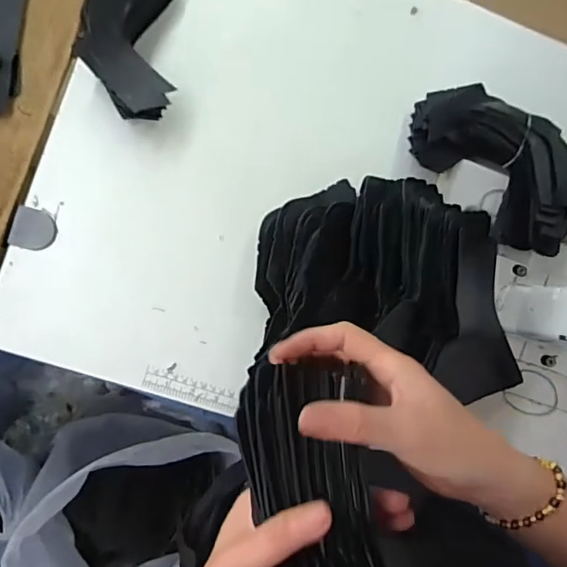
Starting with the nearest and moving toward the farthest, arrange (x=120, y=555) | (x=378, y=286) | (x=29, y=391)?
(x=378, y=286) → (x=120, y=555) → (x=29, y=391)

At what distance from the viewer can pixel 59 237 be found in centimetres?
55.7

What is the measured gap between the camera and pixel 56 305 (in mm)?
550

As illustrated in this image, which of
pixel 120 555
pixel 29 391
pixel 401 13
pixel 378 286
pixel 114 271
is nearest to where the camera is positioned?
pixel 378 286

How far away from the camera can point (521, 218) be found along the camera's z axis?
1.809 feet

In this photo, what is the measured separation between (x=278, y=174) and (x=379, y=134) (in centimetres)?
12.7

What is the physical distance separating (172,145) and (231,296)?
0.174 metres

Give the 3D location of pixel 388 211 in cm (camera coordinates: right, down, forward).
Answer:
(10.3, -6.6, 50.0)

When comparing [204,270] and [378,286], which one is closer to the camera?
[378,286]

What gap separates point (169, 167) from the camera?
574 mm

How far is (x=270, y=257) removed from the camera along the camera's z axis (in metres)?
0.534

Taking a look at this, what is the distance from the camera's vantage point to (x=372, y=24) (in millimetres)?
616

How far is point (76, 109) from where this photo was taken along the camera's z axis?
0.572 metres

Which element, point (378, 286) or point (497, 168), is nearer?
point (378, 286)

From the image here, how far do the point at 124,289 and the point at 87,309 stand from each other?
4.4 cm

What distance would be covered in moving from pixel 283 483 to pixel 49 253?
15.99 inches

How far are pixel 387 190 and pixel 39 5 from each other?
1.355ft

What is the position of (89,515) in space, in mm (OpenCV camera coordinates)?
(-298, 360, 763)

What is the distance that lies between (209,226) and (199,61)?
17.8cm

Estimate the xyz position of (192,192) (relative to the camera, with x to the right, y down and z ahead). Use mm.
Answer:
(-97, -95, 574)

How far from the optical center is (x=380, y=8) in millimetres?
621

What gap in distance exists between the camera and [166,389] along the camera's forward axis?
0.537 metres
